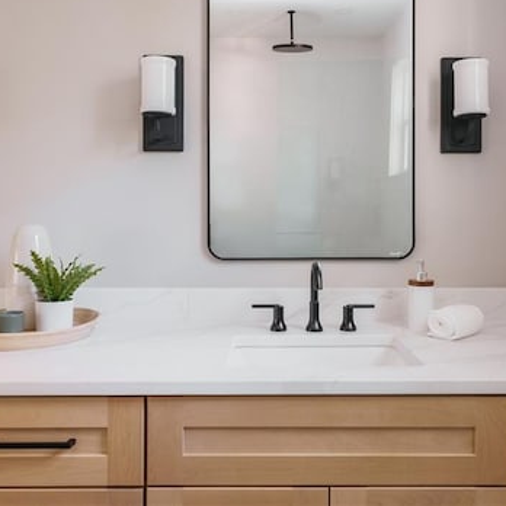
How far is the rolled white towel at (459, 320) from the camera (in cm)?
159.5
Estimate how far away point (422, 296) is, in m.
1.687
